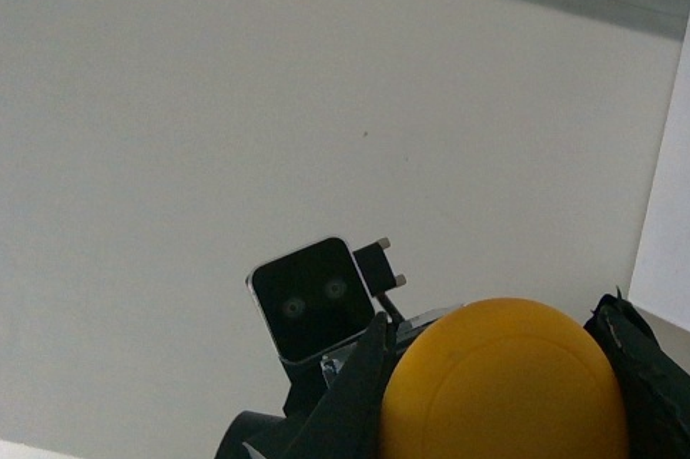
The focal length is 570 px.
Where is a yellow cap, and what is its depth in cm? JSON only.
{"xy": [505, 429], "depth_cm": 7.5}
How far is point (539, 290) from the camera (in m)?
0.82
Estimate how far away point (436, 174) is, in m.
0.82
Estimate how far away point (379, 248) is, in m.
0.25
